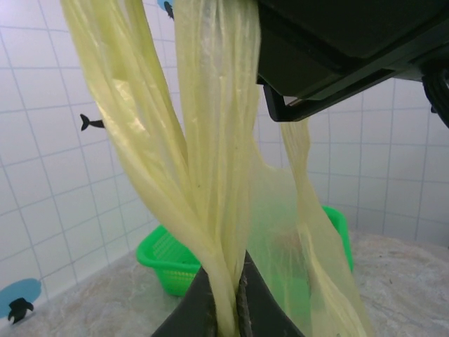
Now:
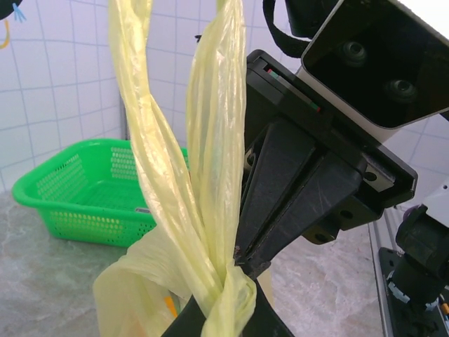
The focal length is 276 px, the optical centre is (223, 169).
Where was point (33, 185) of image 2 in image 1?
[150, 247]
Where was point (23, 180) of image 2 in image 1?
[143, 244]
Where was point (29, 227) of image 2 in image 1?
[148, 284]
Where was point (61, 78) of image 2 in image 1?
hidden
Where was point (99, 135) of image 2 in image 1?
hidden
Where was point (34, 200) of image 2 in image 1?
[151, 261]
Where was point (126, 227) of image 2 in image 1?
hidden
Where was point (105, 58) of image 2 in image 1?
hidden
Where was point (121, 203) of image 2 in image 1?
hidden
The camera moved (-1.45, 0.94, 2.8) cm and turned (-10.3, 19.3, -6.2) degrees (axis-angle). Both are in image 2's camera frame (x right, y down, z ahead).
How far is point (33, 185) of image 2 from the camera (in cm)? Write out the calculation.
Match in image 1: (150, 247)
Lens distortion: small
Without the rotation = (150, 247) rotated by (10.3, -19.3, 6.2) degrees = (34, 189)
Shift in y = 189 - 185 = 4 px, too small to triangulate
Depth by eye ≈ 44.2 cm
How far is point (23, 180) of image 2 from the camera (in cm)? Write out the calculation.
Match in image 1: (143, 244)
Lens distortion: small
Without the rotation = (143, 244) rotated by (10.3, -19.3, 6.2) degrees = (25, 185)
Shift in y = 185 - 180 = 5 px, too small to triangulate
Depth by eye ≈ 42.9 cm
